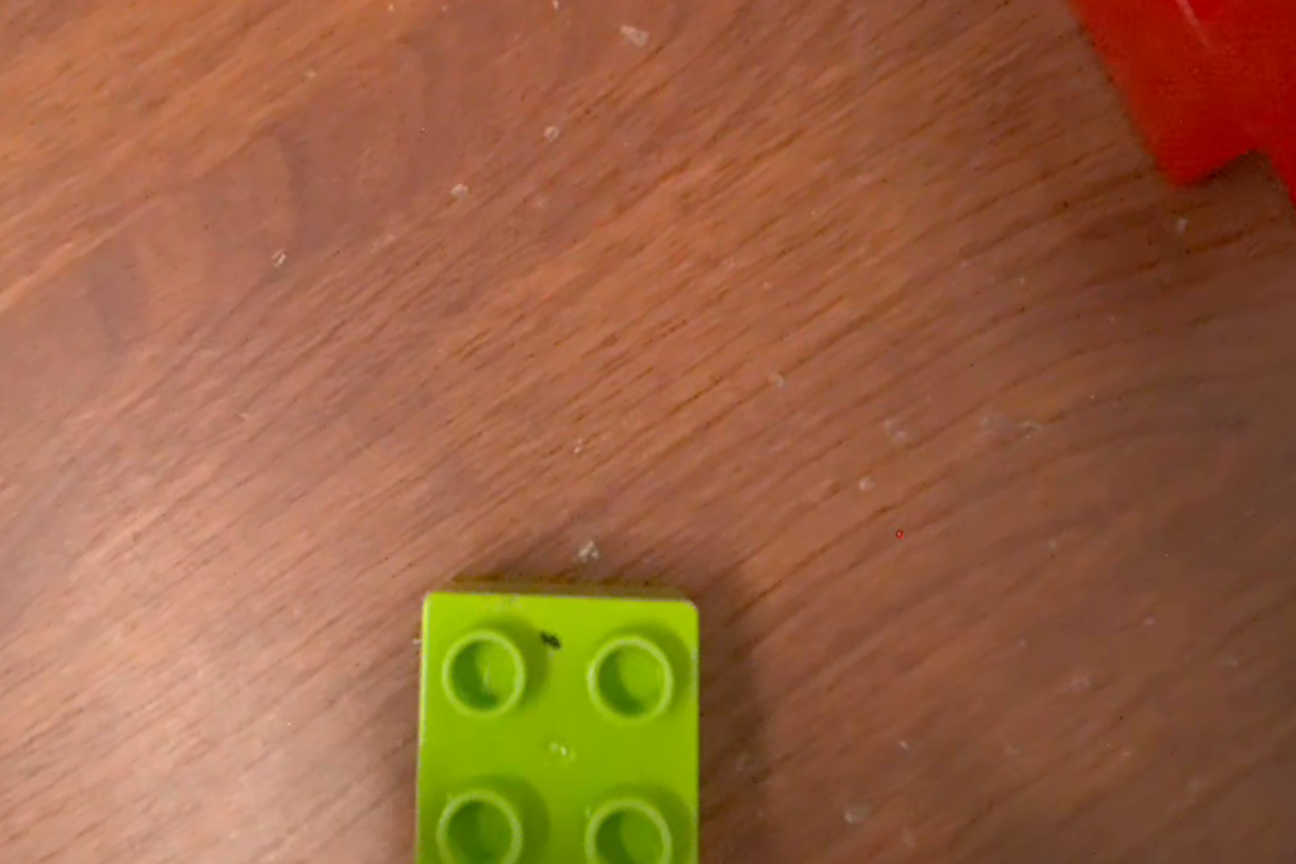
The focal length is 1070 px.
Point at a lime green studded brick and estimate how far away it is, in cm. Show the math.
Location: (561, 753)
Endpoints: (419, 750), (700, 755)
Apparent span = √((700 - 419)² + (755 - 750)²) = 281 px
True span ≈ 3.1 cm
Distance = focal length · true span / apparent span = 1070 · 3.1 / 281 = 11.8 cm
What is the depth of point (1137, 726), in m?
0.132
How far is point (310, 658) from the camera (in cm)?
14.1
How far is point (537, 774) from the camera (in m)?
0.119
